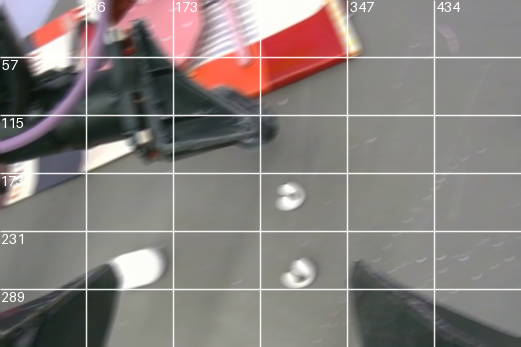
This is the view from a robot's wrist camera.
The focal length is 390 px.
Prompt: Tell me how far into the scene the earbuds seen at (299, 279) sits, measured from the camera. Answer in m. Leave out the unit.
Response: 0.377

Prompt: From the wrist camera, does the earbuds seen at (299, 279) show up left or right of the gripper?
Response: right

